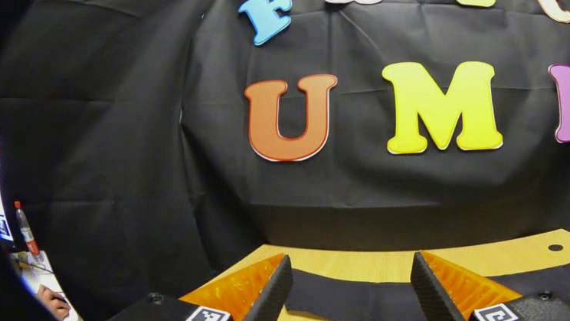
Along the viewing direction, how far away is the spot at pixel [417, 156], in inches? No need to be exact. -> That's 23 inches.
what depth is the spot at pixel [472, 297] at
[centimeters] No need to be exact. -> Looks like 6 centimeters.
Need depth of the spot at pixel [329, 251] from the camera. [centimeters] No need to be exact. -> Maybe 68 centimeters.
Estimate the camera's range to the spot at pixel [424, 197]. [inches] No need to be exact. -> 23 inches.
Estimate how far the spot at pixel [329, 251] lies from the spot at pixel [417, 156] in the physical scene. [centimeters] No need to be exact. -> Somewhere around 40 centimeters.
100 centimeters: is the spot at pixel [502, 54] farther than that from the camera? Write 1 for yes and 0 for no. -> 0
